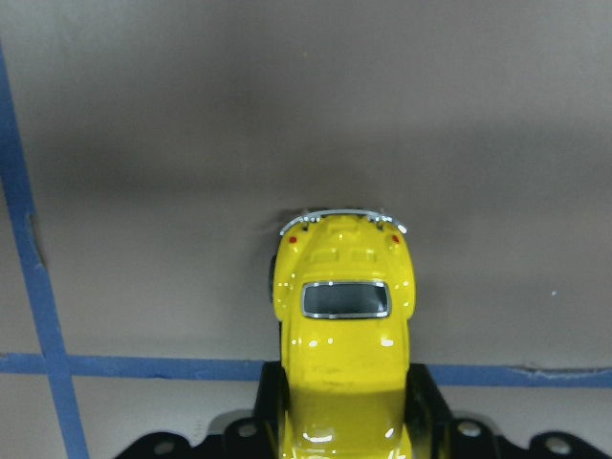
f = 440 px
Q: Please report the distance between the lens and the point at [94, 264]. Report lengths in millimetres. Just the number.
A: 169
Q: What's the distance from my viewpoint to the point at [162, 437] in millimetres? Just the number.
A: 105
Q: How far does the camera sit from the point at [165, 266] in millimetres? Just the number.
A: 168
Q: Let me know the depth of the point at [108, 22]. Report lengths in millimetres. Just the number.
A: 140
Q: Give the depth of the point at [287, 120] relative to the camera. Report lengths in millimetres. Just the number.
A: 148
